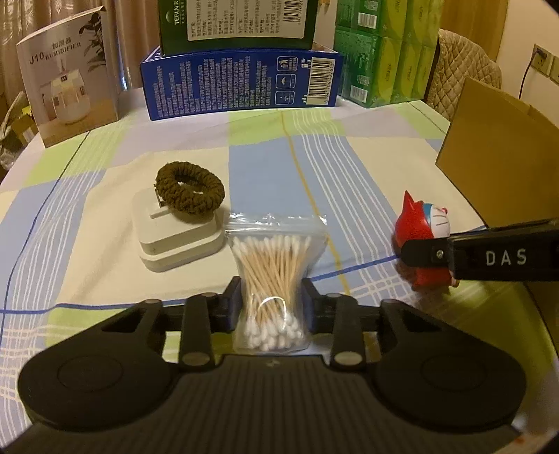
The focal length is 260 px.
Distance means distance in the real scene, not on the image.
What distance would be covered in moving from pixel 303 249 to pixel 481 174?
225mm

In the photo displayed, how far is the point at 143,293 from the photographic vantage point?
0.507ft

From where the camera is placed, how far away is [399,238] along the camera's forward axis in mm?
175

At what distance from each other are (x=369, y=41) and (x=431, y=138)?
0.18 metres

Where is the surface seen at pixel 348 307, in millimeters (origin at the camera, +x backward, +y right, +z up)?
(-91, 28, -32)

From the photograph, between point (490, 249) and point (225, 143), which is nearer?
point (490, 249)

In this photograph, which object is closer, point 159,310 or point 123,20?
point 159,310

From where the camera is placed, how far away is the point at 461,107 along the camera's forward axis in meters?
0.22

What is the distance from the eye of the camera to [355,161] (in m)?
0.27

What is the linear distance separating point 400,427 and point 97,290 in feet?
0.62

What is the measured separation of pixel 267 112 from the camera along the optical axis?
13.30 inches

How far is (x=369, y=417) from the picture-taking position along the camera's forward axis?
1.56 inches

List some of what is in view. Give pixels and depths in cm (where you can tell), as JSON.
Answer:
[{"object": "brown hair tie", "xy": [188, 190]}, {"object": "humidifier carton", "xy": [66, 76]}, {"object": "small white box", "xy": [178, 240], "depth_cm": 16.3}, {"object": "checked tablecloth", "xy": [349, 167], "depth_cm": 26.3}, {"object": "blue box", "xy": [240, 83], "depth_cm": 31.3}]

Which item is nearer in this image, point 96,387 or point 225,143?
point 96,387

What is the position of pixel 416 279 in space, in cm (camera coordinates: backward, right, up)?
(-15.8, 10.0, -4.0)

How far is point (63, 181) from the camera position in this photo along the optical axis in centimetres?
22.7

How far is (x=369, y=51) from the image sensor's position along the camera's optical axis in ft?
1.05

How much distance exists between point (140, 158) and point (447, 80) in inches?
28.24
